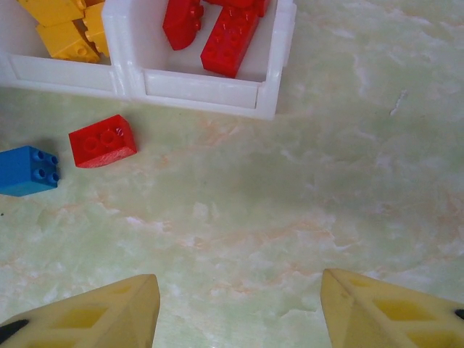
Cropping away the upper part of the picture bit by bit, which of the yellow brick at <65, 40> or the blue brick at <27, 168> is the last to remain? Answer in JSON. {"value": "the blue brick"}
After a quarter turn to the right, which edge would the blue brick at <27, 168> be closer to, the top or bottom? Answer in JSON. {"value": "top"}
